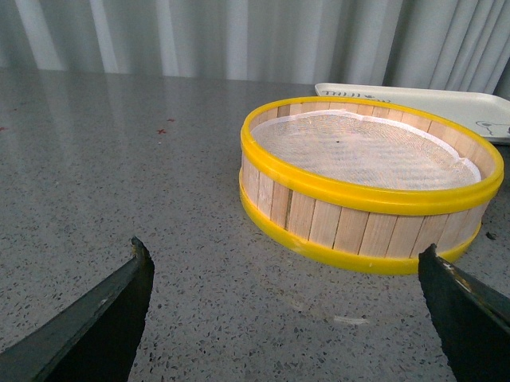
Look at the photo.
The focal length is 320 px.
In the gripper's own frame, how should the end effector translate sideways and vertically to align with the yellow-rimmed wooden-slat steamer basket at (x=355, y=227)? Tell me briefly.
You'd move 0.056 meters right and 0.051 meters down.
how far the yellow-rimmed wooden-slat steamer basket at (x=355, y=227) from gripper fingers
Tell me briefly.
The gap is 0.118 meters.
